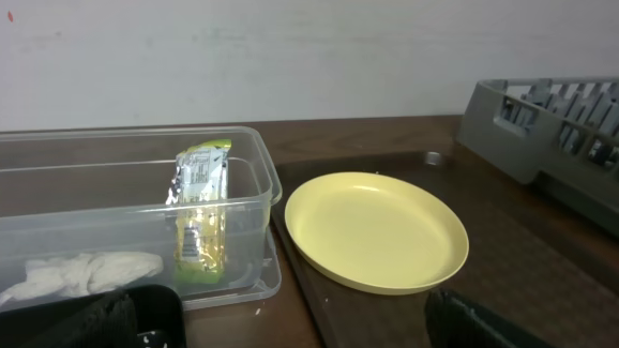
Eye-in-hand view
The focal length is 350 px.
### Lateral shift needed to align the end effector with the plate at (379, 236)?
Right: 106 mm

### tcp to the plate along the approach axis, how far
About 234 mm

